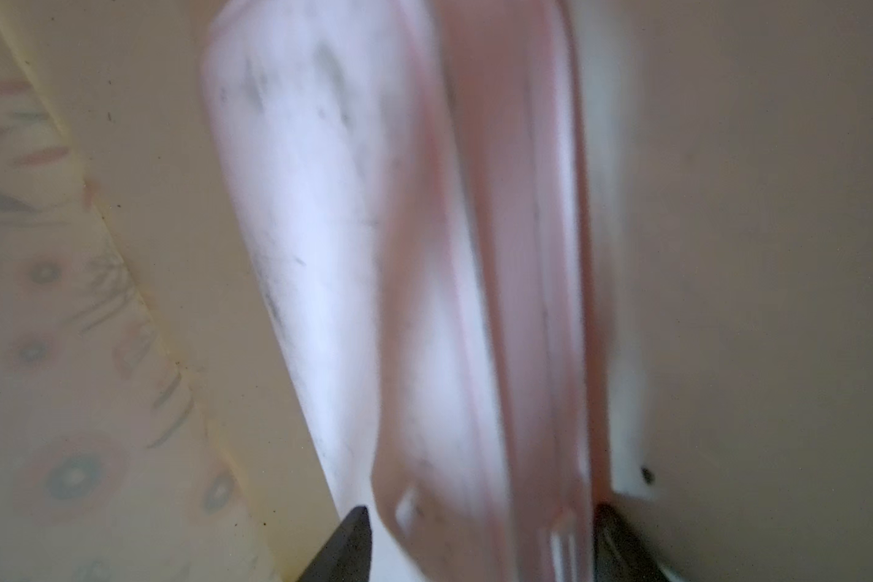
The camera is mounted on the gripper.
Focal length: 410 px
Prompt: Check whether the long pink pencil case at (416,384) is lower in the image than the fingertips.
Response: No.

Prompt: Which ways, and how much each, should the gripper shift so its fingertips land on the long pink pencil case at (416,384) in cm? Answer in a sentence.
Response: Shift 1.2 centimetres left, 4.0 centimetres up and 0.0 centimetres forward.

